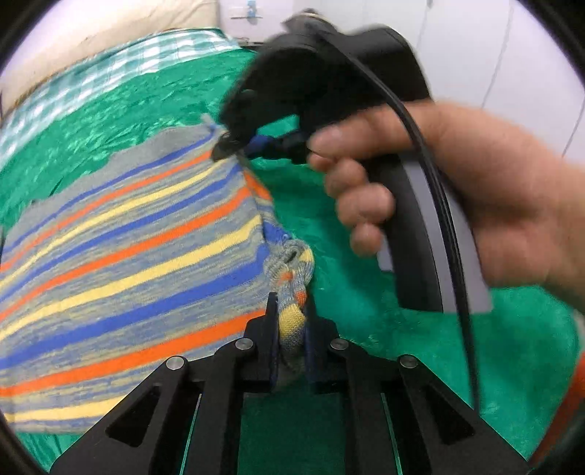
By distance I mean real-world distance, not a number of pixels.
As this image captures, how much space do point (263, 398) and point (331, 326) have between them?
0.062m

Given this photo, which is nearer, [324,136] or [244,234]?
[324,136]

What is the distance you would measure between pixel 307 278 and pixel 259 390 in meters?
0.071

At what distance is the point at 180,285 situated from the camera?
119 millimetres

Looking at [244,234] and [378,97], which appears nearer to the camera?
[378,97]

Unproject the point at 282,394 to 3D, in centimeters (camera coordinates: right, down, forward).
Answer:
(-0.4, 8.4, 10.1)

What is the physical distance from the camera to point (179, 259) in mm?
129

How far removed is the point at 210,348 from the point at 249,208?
94mm

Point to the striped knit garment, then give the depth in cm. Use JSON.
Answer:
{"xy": [128, 249], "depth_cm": 12.7}

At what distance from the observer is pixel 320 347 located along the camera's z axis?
2.91 inches

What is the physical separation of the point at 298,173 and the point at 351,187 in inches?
4.42

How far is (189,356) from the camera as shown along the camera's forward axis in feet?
0.323

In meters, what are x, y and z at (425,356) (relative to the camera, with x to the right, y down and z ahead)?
(0.093, 0.080, 0.117)

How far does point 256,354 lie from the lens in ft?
0.232

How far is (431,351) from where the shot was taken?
11.9cm

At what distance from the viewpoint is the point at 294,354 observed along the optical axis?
9.6 cm

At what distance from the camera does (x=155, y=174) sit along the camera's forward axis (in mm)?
175

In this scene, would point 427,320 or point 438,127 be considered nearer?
point 438,127
